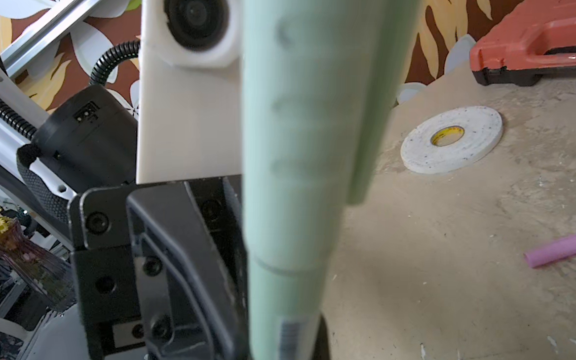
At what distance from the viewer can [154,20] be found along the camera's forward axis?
0.114m

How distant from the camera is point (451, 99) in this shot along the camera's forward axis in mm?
552

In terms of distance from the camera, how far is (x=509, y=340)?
259 millimetres

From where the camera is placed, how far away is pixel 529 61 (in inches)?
17.64

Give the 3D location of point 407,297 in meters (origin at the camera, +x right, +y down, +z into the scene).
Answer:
(0.117, 0.109, 0.329)

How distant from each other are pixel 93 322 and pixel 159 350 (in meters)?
0.034

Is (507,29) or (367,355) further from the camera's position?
(507,29)

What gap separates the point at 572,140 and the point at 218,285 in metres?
0.437

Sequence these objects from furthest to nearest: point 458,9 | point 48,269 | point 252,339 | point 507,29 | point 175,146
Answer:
1. point 48,269
2. point 458,9
3. point 507,29
4. point 175,146
5. point 252,339

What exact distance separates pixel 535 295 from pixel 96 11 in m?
0.634

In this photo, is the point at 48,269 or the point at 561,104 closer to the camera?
the point at 561,104

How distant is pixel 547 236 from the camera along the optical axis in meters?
0.307

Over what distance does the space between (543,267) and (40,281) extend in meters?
0.901

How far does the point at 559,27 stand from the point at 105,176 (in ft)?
1.728

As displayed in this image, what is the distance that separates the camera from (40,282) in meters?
0.708

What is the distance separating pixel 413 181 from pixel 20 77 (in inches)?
24.38

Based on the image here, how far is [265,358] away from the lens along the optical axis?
54 mm

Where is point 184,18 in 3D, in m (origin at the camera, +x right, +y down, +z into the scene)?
(-0.036, -0.051, 0.118)

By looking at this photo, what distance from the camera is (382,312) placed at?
330 mm

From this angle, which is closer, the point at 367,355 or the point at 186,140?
the point at 186,140

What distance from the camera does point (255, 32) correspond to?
0.034m

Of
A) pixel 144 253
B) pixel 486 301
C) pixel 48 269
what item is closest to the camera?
pixel 144 253

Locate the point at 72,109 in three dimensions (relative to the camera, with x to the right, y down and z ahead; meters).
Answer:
(-0.115, -0.034, 0.174)
